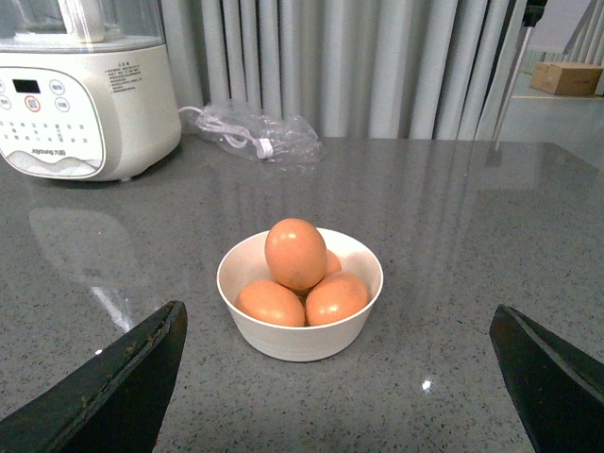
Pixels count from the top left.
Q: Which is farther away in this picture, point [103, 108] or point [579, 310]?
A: Point [103, 108]
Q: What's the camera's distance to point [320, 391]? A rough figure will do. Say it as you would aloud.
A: Twenty-four centimetres
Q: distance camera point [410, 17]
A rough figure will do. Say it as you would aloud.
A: Sixty centimetres
